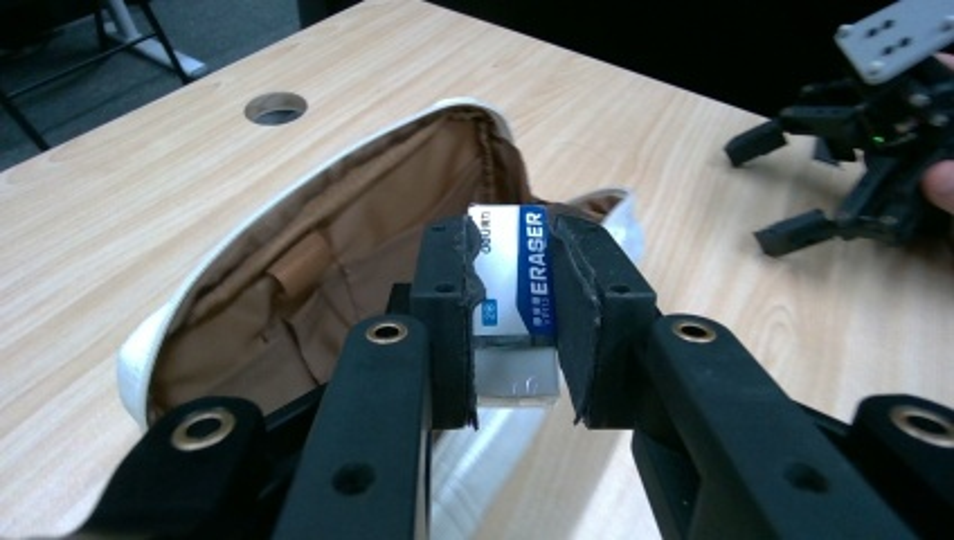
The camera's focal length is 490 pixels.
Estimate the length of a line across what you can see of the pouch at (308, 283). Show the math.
True size ≈ 20.8 cm
Edge pixels: (135, 420), (508, 126)
Size in the image = √((508 − 135)² + (420 − 126)²) = 475 px
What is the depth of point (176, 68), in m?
1.457
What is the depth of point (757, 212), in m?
0.354
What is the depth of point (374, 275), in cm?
23.3
